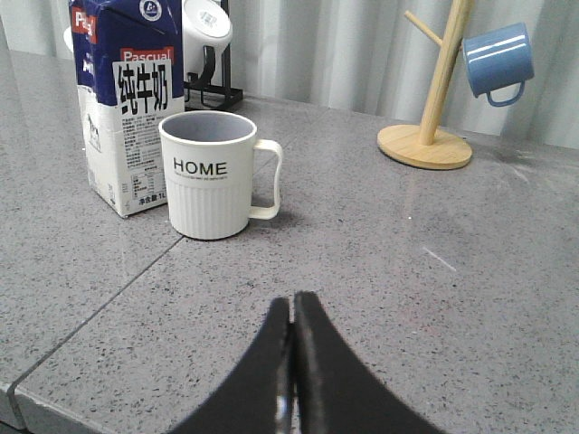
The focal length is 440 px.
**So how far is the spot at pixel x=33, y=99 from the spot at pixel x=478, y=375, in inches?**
Approximately 27.9 inches.

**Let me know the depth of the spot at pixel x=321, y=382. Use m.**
Roughly 0.074 metres from the viewpoint.

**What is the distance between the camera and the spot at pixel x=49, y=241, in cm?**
38.6 centimetres or so.

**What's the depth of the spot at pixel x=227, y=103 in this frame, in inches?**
Somewhere near 28.3 inches.

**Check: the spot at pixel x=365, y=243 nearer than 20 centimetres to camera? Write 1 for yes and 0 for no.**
0

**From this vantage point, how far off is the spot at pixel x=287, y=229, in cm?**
Maybe 42.8 centimetres.

